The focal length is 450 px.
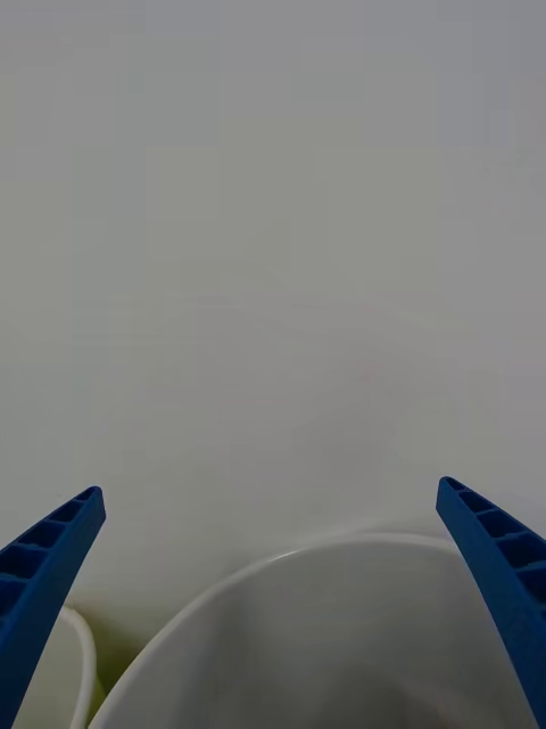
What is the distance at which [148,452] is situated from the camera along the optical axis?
237 mm

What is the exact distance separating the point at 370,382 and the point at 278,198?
0.10m

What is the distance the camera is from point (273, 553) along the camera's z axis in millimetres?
248

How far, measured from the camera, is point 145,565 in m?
0.26

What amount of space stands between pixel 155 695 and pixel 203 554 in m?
0.07

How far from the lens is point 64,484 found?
0.25 metres

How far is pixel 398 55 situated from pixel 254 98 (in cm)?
7.0

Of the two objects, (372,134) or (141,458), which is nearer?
(372,134)

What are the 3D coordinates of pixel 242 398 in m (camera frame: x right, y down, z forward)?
(-0.015, 0.017, 0.228)

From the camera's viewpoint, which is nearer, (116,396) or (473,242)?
(473,242)

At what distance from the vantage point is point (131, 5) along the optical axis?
210 millimetres

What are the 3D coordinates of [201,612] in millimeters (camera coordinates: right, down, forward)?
(-36, 128, 229)

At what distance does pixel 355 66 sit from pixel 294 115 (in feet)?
0.12

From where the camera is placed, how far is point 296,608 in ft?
0.78

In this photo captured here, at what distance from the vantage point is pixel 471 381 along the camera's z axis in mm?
216

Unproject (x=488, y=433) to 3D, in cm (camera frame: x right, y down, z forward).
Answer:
(10.7, 3.3, 21.9)

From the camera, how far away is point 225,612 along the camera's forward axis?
0.23 metres

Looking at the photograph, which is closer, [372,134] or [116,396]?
[372,134]

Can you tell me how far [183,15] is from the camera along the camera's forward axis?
0.689 feet

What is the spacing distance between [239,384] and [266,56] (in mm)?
158

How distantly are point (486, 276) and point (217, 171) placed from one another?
0.456 ft
